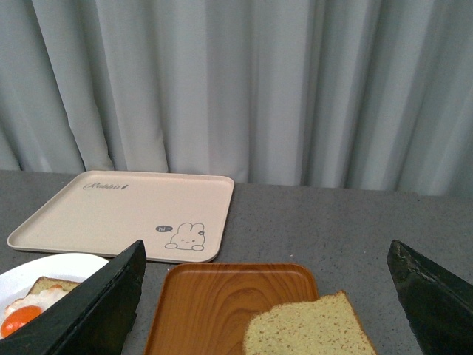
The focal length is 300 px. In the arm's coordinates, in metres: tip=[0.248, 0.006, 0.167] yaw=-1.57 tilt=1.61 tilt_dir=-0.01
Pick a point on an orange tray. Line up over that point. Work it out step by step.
Orange tray: pixel (215, 303)
Going straight down, the gripper lands: below the image
Error right in the image ≈ -0.045 m
Error up in the image ≈ 0.205 m
Image right, in the arm's axes = (cos(yaw), sin(yaw)) = (cos(-1.57), sin(-1.57)) = (0.001, -1.000)
Image up, in the arm's axes = (-sin(yaw), cos(yaw)) = (1.000, 0.001)
Move = error right * image right + error up * image up = -0.045 * (0.001, -1.000) + 0.205 * (1.000, 0.001) = (0.205, 0.045) m
Goal = tip + move = (0.248, 0.006) + (0.205, 0.045) = (0.453, 0.051) m
Distance to move = sqrt(0.205^2 + 0.045^2) = 0.210 m
Already lined up (within 0.02 m)? 0.210 >= 0.02, so no
